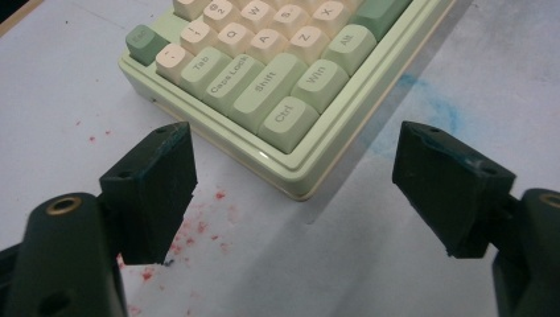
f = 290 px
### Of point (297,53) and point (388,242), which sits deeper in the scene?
Point (297,53)

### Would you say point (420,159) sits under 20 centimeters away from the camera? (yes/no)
Yes

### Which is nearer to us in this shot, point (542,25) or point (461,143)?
Point (461,143)

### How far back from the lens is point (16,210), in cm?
18 centimeters

